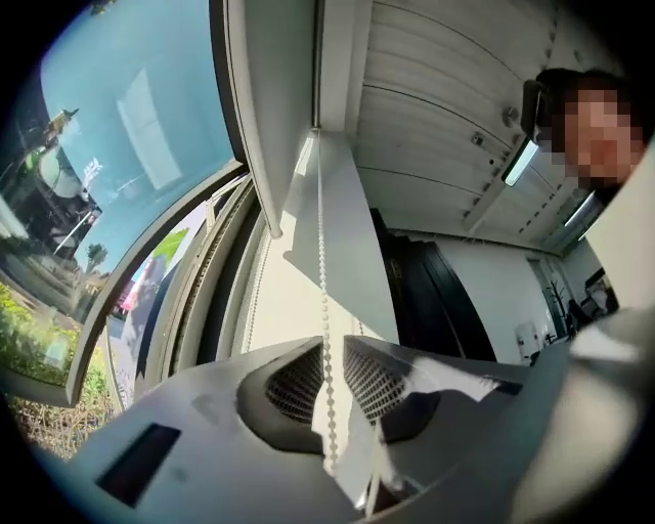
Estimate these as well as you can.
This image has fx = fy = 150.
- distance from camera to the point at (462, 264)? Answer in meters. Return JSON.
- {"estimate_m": 1.760}
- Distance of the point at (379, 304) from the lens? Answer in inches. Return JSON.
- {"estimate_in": 9.6}
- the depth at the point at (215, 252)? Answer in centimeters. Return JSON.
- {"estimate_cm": 19.7}
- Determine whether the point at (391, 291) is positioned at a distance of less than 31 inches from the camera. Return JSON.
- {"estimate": true}
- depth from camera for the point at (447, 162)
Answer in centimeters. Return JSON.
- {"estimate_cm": 122.2}
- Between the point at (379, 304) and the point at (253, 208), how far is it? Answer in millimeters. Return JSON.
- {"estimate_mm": 314}
